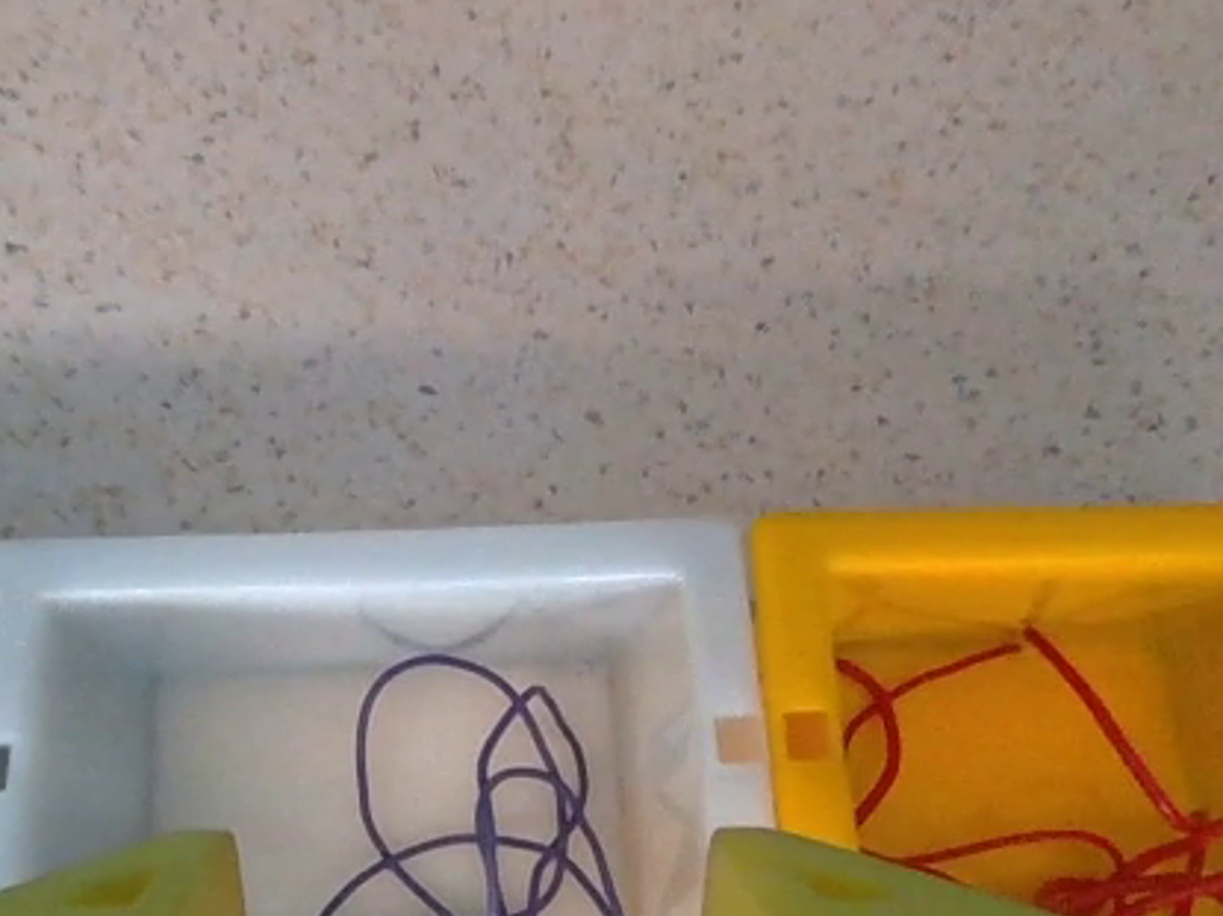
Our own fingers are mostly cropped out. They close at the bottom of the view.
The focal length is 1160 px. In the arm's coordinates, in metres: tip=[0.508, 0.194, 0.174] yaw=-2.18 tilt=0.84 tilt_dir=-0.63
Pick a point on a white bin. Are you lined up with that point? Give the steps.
White bin: pixel (363, 569)
Going straight down, the gripper lands at: (455, 909)
Offset right in the image ≈ -0.014 m
Offset up in the image ≈ 0.049 m
Image right, in the arm's axes = (cos(yaw), sin(yaw)) = (cos(-2.18), sin(-2.18)) = (-0.572, -0.820)
Image up, in the arm's axes = (-sin(yaw), cos(yaw)) = (0.820, -0.572)
Move = offset right × image right + offset up × image up = -0.014 × (-0.572, -0.820) + 0.049 × (0.820, -0.572) = (0.048, -0.017) m
New position = tip + move = (0.508, 0.194) + (0.048, -0.017) = (0.556, 0.177) m
Distance to move = √(0.048² + (-0.017)²) = 0.051 m
Lined up (within 0.02 m)? 0.051 ≥ 0.02, so no
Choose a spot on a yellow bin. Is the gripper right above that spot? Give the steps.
Yellow bin: pixel (1041, 543)
Going straight down, the gripper lands at: (455, 909)
Offset right in the image ≈ 0.091 m
Offset up in the image ≈ 0.051 m
Image right, in the arm's axes = (cos(yaw), sin(yaw)) = (cos(-2.18), sin(-2.18)) = (-0.572, -0.820)
Image up, in the arm's axes = (-sin(yaw), cos(yaw)) = (0.820, -0.572)
Move = offset right × image right + offset up × image up = 0.091 × (-0.572, -0.820) + 0.051 × (0.820, -0.572) = (-0.010, -0.104) m
New position = tip + move = (0.508, 0.194) + (-0.010, -0.104) = (0.498, 0.090) m
Distance to move = √((-0.010)² + (-0.104)²) = 0.104 m
Lined up (within 0.02 m)? 0.104 ≥ 0.02, so no
